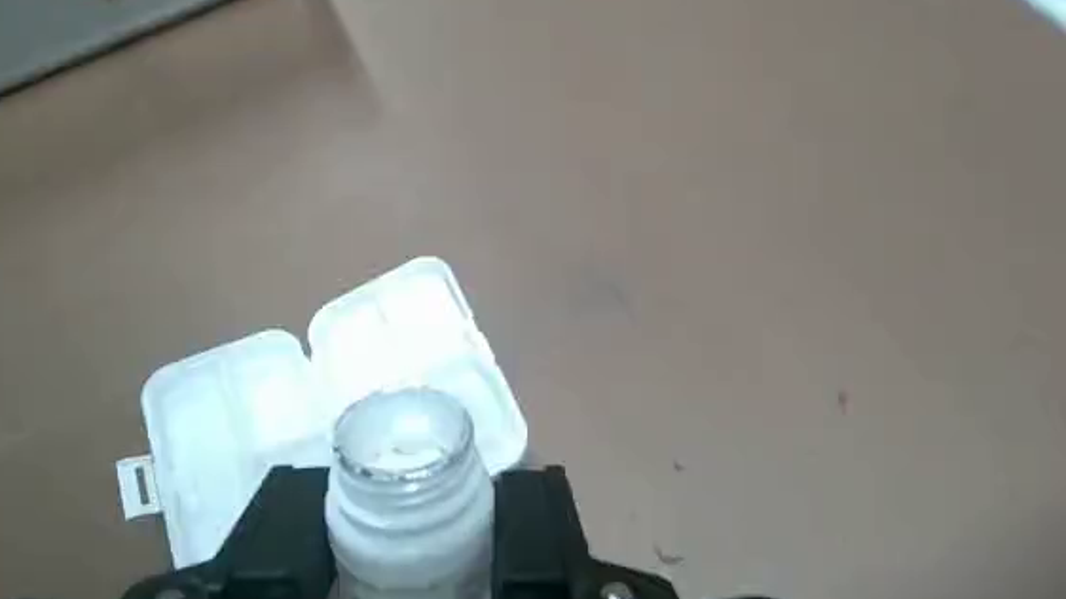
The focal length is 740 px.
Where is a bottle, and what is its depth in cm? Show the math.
Pixel: (410, 486)
Edges: (330, 538), (490, 538)
Size in pixels = 490 − 330 = 160 px
True size ≈ 2.7 cm
Depth = focal length × true size / size in pixels = 740 × 2.7 / 160 = 12.5 cm
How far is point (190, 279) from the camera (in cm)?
38.9
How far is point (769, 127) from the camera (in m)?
0.388
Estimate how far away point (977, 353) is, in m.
0.318
